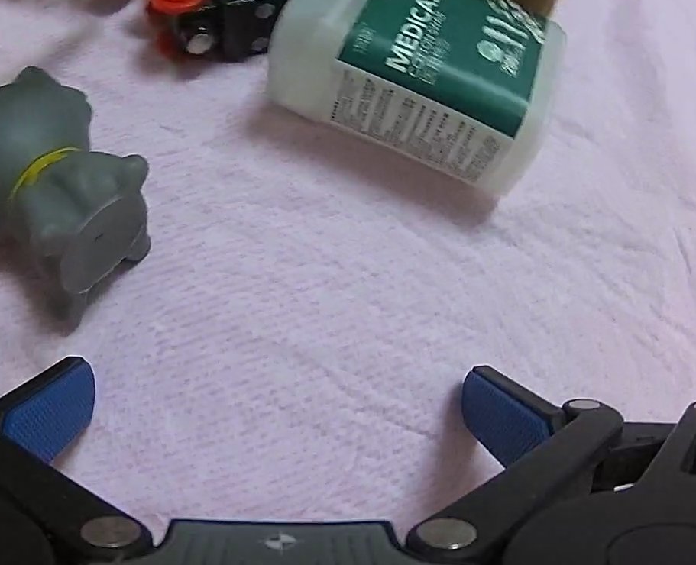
[request] Which of pixel <28, 188> and pixel <386, 392> is at the greater distance from the camera?
[reply] Pixel <386, 392>.
[request] What distance separates pixel <515, 33> from the camera, in centimeters?
[reply] 15.6 cm.
[request] Tell me the distance from the viewpoint to pixel <230, 221>. Use centimeters.
[reply] 16.6 cm.
[request] Depth estimate for pixel <442, 389>, please. Use centimeters.
[reply] 15.6 cm.
[request] Where along the depth axis is pixel <270, 350>, counting from the camera, in centimeters?
[reply] 15.4 cm.
[request] what depth is pixel <326, 204> at
Use centimeters.
[reply] 17.1 cm.
